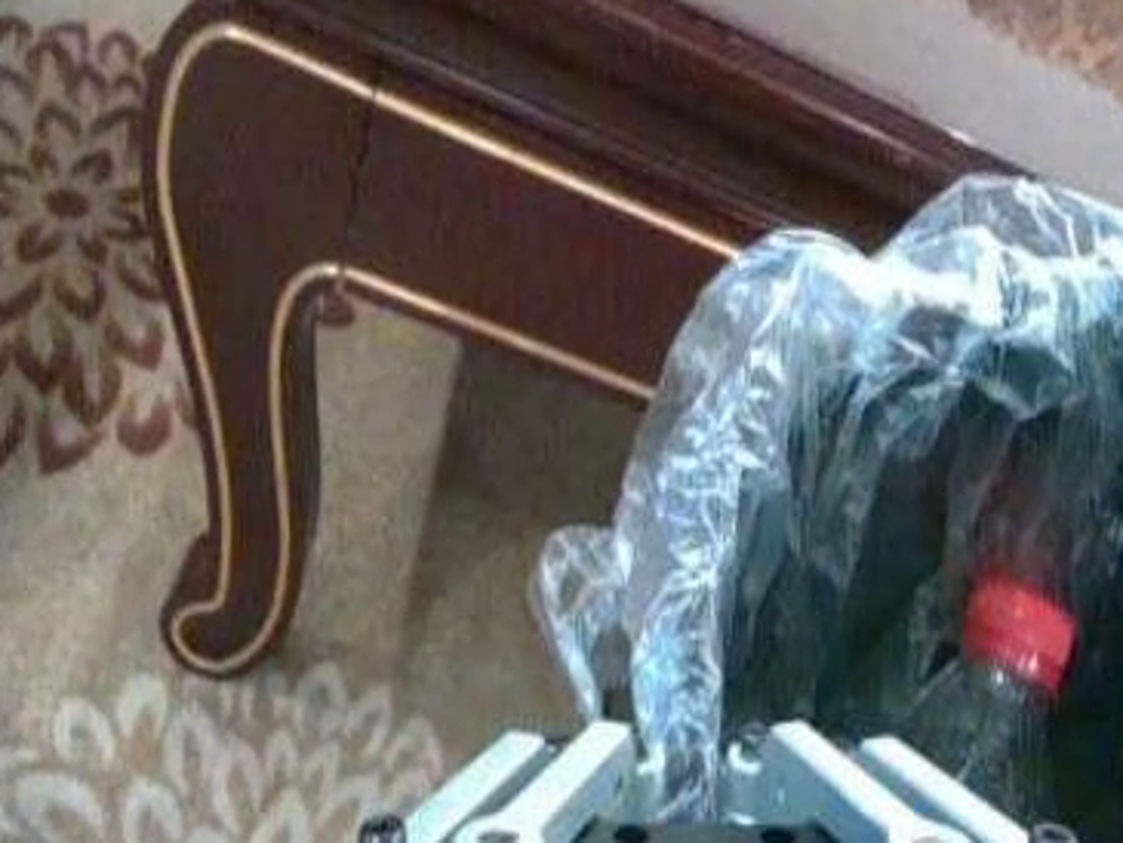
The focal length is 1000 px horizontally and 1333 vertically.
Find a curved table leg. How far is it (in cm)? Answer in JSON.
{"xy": [259, 130], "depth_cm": 55.6}
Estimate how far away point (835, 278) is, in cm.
21.1
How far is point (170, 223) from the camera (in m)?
0.58
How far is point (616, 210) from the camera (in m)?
0.57
